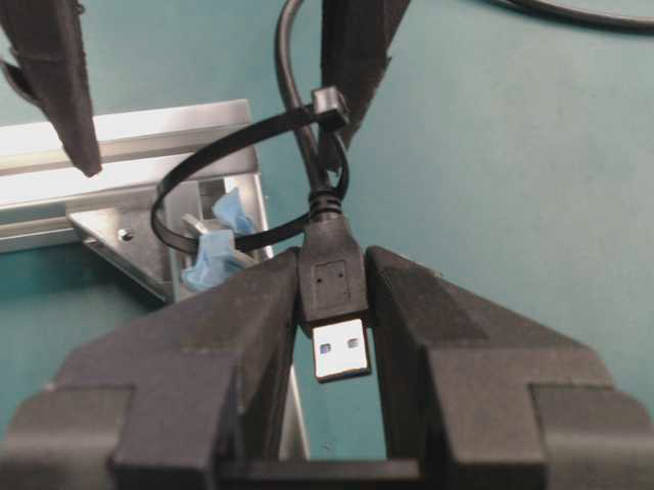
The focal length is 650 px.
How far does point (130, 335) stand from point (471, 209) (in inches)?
6.64

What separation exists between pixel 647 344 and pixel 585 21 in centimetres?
14.4

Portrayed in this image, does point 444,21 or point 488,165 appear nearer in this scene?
point 488,165

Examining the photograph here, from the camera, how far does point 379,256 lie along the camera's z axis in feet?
0.443

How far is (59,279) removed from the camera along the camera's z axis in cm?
21.4

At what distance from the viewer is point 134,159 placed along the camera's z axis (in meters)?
0.202

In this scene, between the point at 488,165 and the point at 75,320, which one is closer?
the point at 75,320

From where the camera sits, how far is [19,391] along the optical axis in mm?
197

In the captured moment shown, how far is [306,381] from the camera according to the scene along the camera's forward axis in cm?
20.2

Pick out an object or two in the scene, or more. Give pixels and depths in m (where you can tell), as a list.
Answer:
- wire (334,290)
- bluish fitting (212,255): 0.182 m

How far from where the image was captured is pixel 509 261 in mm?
227

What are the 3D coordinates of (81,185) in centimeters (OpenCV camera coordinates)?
(-7.0, -1.7, 19.4)

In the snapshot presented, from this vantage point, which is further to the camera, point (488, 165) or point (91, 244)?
point (488, 165)

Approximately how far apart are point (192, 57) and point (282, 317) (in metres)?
0.164

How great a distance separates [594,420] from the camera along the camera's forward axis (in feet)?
0.214

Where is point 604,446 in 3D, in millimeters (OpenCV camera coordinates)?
(28, 20, 62)

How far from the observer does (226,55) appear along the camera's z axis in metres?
0.258

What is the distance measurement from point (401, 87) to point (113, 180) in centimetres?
12.1
